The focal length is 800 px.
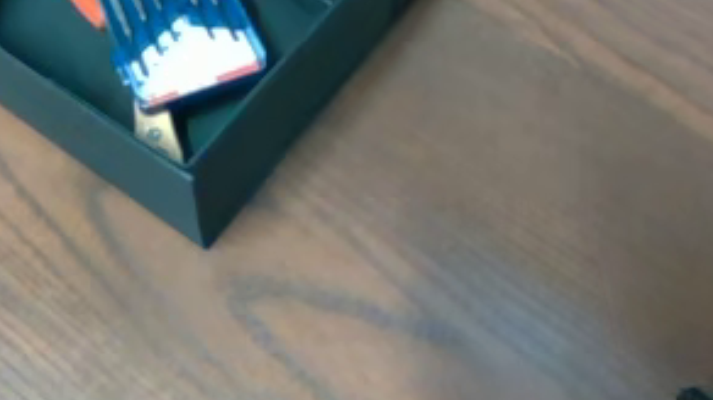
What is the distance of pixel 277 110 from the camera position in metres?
0.363

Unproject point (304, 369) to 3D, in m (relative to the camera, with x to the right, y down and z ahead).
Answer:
(-0.025, 0.078, 0.368)

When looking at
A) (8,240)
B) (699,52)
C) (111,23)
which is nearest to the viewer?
(8,240)

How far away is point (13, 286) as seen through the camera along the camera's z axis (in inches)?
14.45

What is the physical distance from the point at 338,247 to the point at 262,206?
1.73 inches

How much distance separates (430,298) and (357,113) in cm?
10.9

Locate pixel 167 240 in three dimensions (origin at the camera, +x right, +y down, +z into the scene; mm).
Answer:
(-94, 20, 387)

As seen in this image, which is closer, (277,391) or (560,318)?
(277,391)

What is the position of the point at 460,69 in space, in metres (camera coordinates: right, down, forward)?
(0.057, -0.074, 0.453)

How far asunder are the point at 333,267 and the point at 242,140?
85 millimetres

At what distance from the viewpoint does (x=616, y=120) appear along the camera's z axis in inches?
17.67

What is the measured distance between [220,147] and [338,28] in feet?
0.302

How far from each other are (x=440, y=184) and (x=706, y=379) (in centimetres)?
15.3

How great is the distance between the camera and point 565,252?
409 mm

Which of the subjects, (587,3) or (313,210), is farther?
(587,3)

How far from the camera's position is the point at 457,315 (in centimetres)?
38.8

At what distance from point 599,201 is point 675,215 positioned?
3.9 centimetres

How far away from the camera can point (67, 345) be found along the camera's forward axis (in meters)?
0.359

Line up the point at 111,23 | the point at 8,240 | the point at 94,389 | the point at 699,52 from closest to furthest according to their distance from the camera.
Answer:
the point at 94,389, the point at 8,240, the point at 111,23, the point at 699,52

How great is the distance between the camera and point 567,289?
0.401m

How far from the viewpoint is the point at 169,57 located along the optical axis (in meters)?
0.402

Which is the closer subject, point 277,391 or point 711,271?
point 277,391

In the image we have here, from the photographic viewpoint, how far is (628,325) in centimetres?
39.6
